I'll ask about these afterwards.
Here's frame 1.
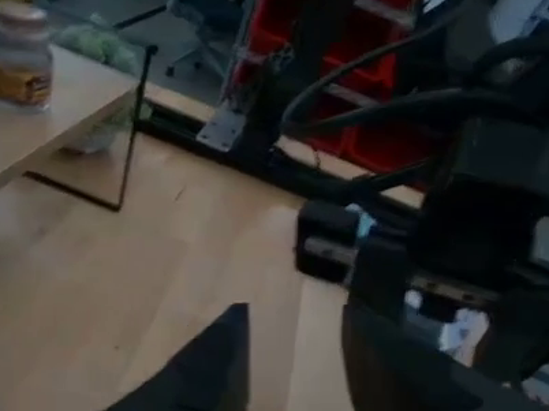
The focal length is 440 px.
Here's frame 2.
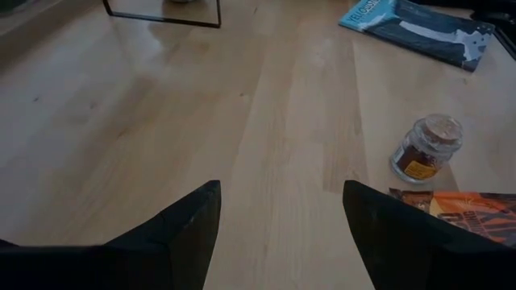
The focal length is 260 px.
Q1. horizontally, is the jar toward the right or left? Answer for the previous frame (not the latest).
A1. left

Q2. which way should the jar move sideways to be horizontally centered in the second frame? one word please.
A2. left

